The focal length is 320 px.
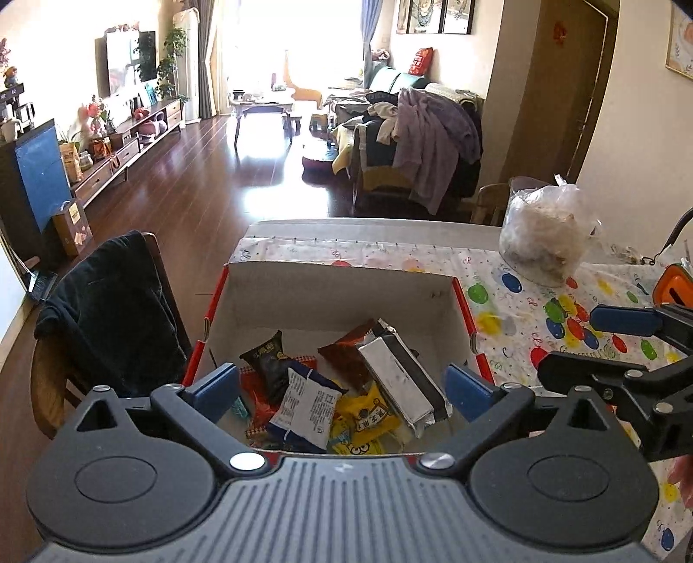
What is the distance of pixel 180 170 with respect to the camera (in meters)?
2.637

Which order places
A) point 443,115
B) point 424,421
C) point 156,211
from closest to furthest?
point 424,421 → point 443,115 → point 156,211

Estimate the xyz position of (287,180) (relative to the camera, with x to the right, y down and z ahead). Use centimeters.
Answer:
(-44.9, -88.6, 253.1)

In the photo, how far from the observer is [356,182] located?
207.8 centimetres

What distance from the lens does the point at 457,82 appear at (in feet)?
6.824

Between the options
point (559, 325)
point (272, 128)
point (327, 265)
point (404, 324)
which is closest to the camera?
point (327, 265)

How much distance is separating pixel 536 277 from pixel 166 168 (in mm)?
3192

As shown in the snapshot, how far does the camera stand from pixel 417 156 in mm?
1795

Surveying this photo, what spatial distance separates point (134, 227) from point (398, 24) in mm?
3874

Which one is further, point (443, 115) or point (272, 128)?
point (272, 128)

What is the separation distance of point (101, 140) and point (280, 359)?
9.296 feet

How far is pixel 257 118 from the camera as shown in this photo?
11.017 ft

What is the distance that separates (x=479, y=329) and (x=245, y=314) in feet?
1.116

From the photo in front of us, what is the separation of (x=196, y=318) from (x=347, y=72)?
4.053 metres

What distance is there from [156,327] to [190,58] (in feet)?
14.273

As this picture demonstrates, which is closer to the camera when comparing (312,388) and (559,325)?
(312,388)

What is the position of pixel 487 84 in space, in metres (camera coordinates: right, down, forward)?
(0.974, -1.380, 1.712)

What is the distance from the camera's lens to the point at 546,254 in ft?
1.842

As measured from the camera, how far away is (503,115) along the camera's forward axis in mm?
1823

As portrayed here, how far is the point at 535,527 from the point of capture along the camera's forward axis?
0.121ft

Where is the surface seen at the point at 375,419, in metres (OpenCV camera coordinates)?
(0.033, 0.131, 0.307)

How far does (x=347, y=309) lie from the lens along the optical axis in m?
0.409

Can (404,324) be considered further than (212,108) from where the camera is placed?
No
